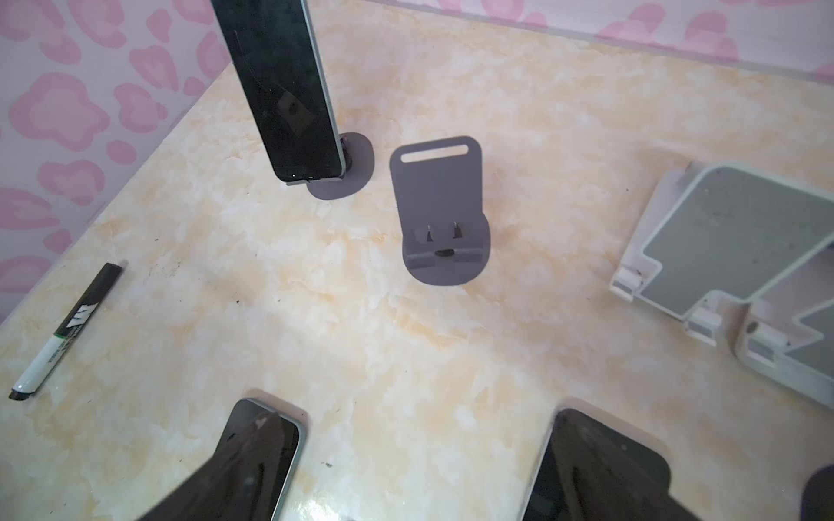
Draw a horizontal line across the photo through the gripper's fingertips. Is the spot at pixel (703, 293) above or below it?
above
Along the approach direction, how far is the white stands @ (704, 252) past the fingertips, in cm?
10.4
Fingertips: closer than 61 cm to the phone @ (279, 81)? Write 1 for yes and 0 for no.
1
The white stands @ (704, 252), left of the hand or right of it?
right
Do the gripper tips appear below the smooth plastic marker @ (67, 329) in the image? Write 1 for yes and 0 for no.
1
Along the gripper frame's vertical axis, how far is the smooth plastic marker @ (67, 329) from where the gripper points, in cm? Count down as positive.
11.1
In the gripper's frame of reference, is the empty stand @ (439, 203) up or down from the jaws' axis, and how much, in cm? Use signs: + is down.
-3.2
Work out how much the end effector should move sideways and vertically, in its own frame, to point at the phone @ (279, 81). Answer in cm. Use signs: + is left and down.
(11.0, -10.4)
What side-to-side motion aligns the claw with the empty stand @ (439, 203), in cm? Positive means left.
-1.6
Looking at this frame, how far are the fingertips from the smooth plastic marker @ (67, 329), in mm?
427
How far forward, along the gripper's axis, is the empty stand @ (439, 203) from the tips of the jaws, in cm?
13.2
